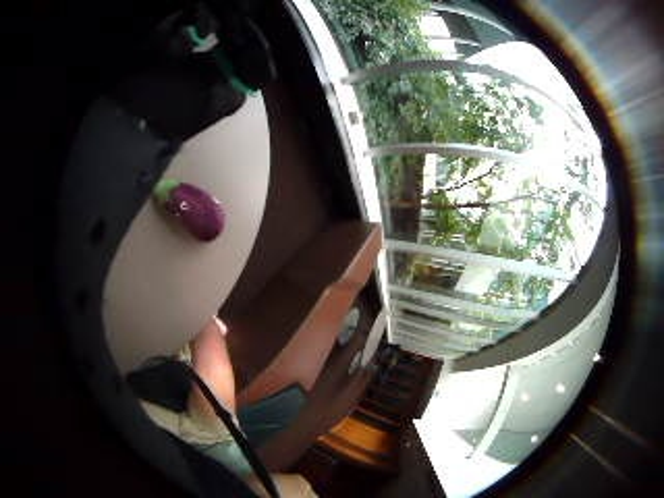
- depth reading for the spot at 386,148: 1.205 meters
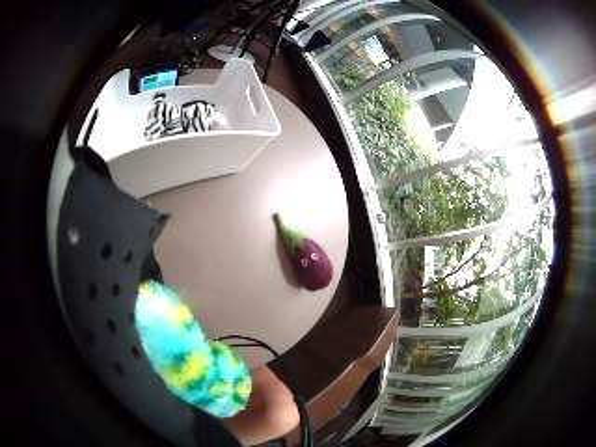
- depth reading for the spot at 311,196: 0.450 meters
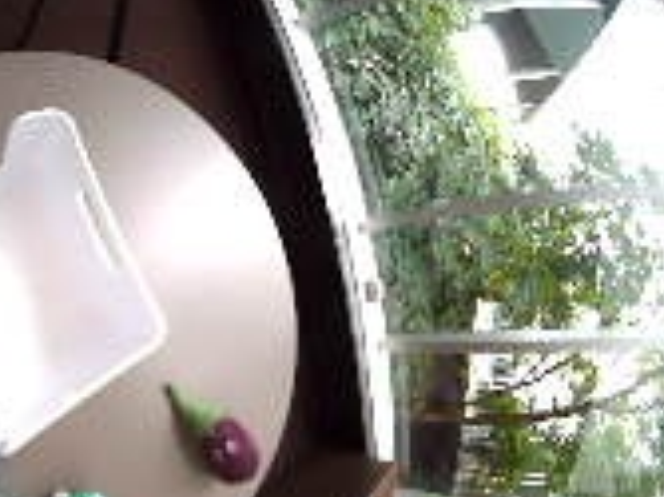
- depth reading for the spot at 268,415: 0.538 meters
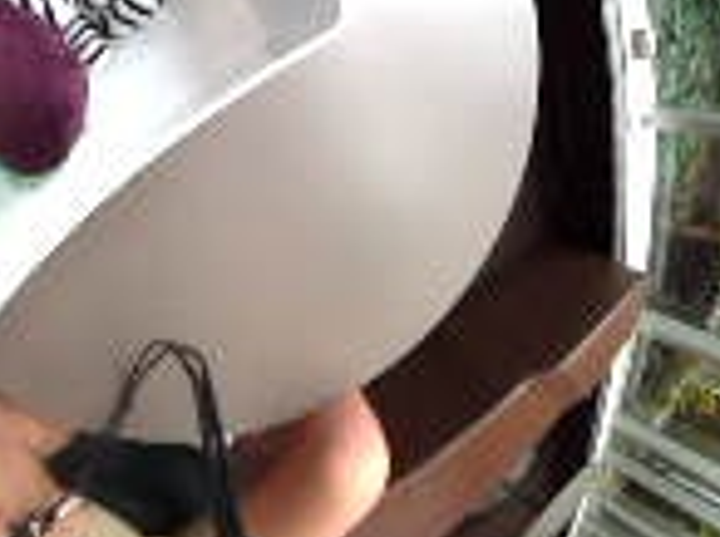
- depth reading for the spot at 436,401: 0.971 meters
